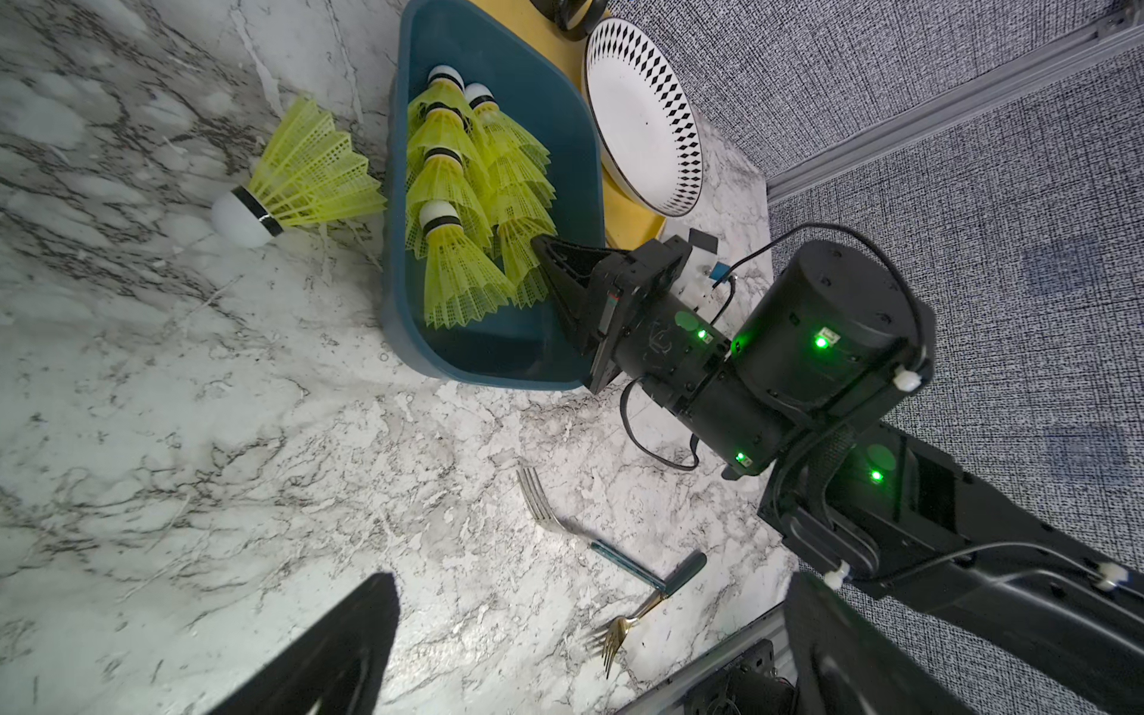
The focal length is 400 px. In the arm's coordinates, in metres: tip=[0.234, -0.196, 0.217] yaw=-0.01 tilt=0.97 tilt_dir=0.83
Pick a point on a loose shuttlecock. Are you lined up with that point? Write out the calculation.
Loose shuttlecock: at (298, 173)
Spot straight below the gripper: (344, 505)
Offset right in the picture: about -0.049 m
Offset up in the picture: about 0.166 m
Picture right, in the arm's axes = (cos(yaw), sin(yaw)) = (cos(-0.01), sin(-0.01)) = (1.000, -0.010)
Picture up, in the arm's axes = (-sin(yaw), cos(yaw)) = (0.010, 1.000)
Move = offset right * picture right + offset up * picture up = -0.049 * (1.000, -0.010) + 0.166 * (0.010, 1.000) = (-0.047, 0.166) m
Target = tip + move = (0.234, -0.196) + (-0.047, 0.166) = (0.187, -0.030) m
Distance to move = sqrt((-0.047)^2 + 0.166^2) = 0.173 m
Lined up (within 0.02 m)? 0.173 >= 0.02, so no
